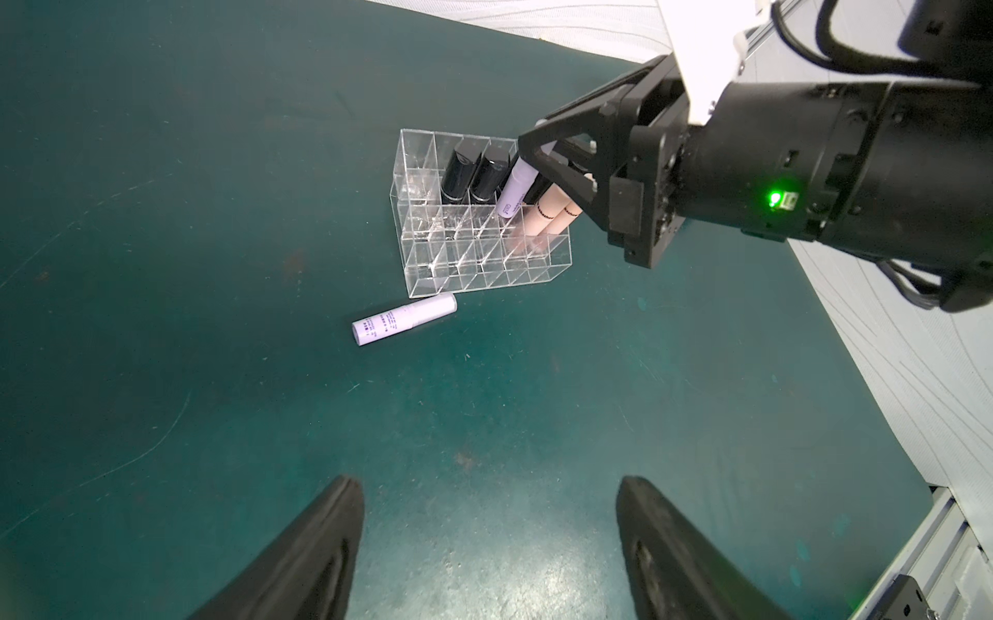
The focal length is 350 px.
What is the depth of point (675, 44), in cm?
11.8
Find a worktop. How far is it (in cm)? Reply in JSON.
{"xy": [215, 215], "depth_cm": 24.8}
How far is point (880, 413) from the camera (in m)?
0.50
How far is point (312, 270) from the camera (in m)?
0.26
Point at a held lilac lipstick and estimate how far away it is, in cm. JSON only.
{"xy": [515, 190], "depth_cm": 23.2}
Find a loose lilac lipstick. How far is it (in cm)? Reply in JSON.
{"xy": [404, 321], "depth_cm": 26.4}
